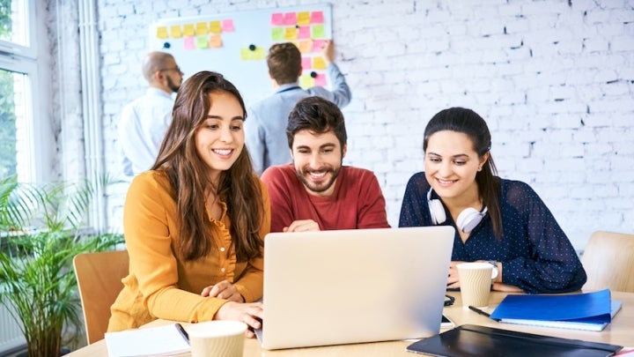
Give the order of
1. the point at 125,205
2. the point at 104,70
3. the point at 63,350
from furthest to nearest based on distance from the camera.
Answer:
the point at 104,70 → the point at 63,350 → the point at 125,205

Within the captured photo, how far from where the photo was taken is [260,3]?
12.3ft

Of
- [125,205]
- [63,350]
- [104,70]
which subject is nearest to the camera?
[125,205]

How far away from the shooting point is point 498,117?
339 cm

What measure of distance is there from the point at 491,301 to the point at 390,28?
233cm

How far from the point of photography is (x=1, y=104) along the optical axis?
364 cm

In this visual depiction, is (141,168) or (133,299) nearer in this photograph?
(133,299)

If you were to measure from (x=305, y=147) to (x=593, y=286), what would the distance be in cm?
105

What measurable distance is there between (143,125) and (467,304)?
8.55 ft

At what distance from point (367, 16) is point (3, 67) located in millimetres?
2176

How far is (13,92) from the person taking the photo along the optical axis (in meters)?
3.75

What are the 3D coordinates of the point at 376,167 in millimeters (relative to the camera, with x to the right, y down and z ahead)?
(350, -67, 3582)

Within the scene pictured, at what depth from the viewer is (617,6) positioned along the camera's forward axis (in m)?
3.20

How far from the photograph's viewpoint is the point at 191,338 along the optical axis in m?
0.98

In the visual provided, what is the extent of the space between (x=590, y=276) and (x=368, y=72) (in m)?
1.91

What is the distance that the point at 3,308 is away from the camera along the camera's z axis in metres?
3.24

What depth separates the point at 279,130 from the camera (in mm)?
3160

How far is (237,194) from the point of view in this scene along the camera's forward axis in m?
1.80

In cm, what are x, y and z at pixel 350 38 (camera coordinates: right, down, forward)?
(20, -82, 358)

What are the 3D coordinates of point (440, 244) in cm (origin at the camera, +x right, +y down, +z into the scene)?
(23, 12, 113)

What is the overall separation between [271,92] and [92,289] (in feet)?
7.10

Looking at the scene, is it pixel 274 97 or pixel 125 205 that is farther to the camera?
pixel 274 97

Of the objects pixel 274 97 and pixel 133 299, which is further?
pixel 274 97
